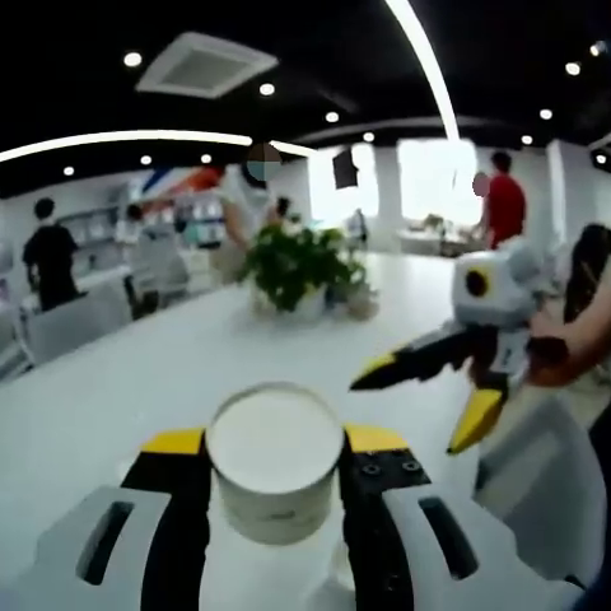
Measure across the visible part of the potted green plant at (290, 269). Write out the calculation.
True span ≈ 39.1 cm
Endpoints: (244, 266), (363, 274)
Span in pixels = √((363 − 244)² + (274 − 266)²) = 119 px
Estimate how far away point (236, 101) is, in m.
3.096
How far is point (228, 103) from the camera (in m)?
3.152
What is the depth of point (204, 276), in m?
2.606
